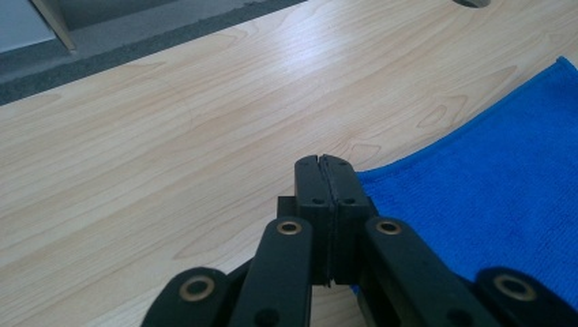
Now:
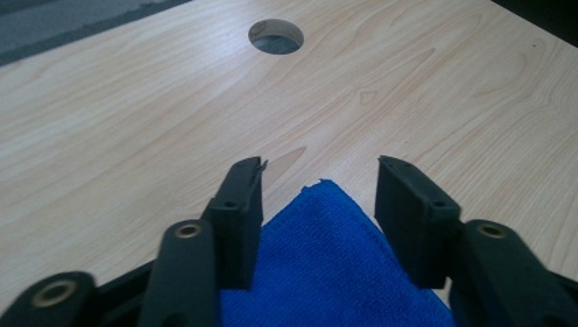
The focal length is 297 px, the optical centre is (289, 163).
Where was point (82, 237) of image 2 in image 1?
[384, 102]
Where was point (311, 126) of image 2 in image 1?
[516, 53]
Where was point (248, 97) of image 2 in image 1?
[462, 33]
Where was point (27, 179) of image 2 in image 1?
[335, 68]
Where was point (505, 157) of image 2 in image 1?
out of view
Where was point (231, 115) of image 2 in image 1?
[454, 43]
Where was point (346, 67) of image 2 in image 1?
[532, 17]
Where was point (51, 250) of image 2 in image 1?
[368, 106]
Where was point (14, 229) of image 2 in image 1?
[341, 94]
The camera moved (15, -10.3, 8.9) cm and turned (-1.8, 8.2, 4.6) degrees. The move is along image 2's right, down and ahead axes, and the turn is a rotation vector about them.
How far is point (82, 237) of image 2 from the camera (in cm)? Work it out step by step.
Same point in image 1: (384, 102)
Lens distortion: small
Without the rotation = (384, 102) rotated by (1.8, -8.2, -4.6) degrees = (334, 89)
Disparity in x = 334 - 82 = 252 px
Pixels from centre = 334 - 289 = 45 px
Depth = (focal length × move right - pixels from centre × move ahead) / disparity = (297 × 15 - 45 × 8.9) / 252 = (4455 - 400.5) / 252 = 4054.5 / 252 = 16.1 cm
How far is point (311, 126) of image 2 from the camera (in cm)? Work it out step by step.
Same point in image 1: (516, 53)
Lens distortion: small
Without the rotation = (516, 53) rotated by (1.8, -8.2, -4.6) degrees = (448, 38)
Disparity in x = 448 - 311 = 137 px
Pixels from centre = 448 - 289 = 159 px
Depth = (focal length × move right - pixels from centre × move ahead) / disparity = (297 × 15 - 159 × 8.9) / 137 = (4455 - 1415.1) / 137 = 3039.9 / 137 = 22.2 cm
